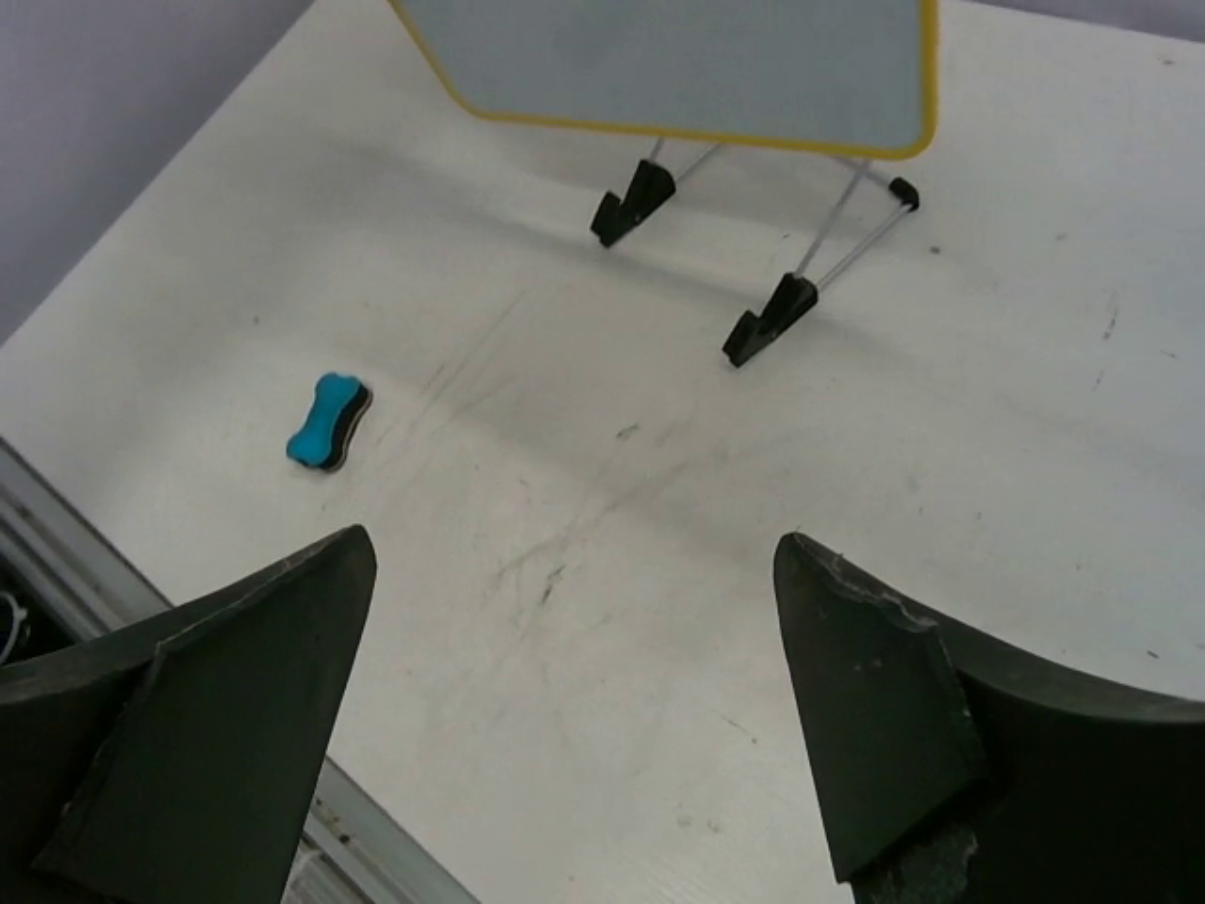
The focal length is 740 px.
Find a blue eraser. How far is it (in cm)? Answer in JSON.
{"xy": [321, 443], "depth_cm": 52.8}
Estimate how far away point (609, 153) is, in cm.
59.0
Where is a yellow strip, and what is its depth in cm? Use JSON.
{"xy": [927, 42], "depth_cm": 28.1}
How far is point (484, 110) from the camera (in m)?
0.451
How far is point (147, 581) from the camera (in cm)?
55.0
